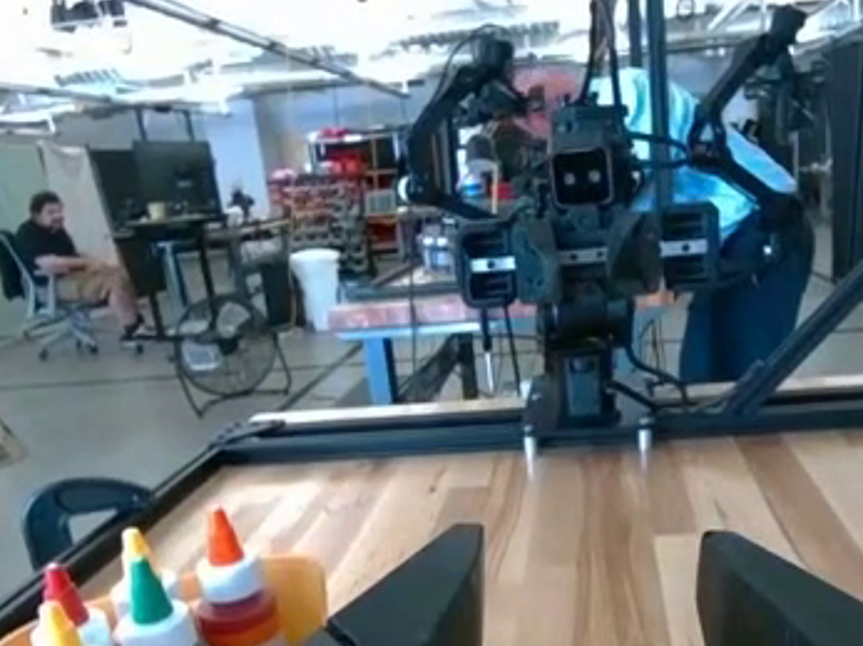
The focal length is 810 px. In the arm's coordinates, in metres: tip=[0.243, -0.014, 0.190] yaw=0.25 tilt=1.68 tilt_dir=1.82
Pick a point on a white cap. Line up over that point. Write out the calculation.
White cap: pixel (160, 642)
Spot straight below the gripper: below the picture
Error right in the picture ≈ -0.166 m
Error up in the picture ≈ 0.182 m
Picture right, in the arm's axes = (cos(yaw), sin(yaw)) = (cos(0.25), sin(0.25)) = (0.969, 0.247)
Picture up, in the arm's axes = (-sin(yaw), cos(yaw)) = (-0.247, 0.969)
Move = error right × picture right + error up × picture up = -0.166 × (0.969, 0.247) + 0.182 × (-0.247, 0.969) = (-0.206, 0.135) m
New position = tip + move = (0.243, -0.014) + (-0.206, 0.135) = (0.037, 0.121) m
Length of the move = √((-0.206)² + 0.135²) = 0.246 m
Lined up to begin with (within 0.02 m)? 0.246 ≥ 0.02, so no
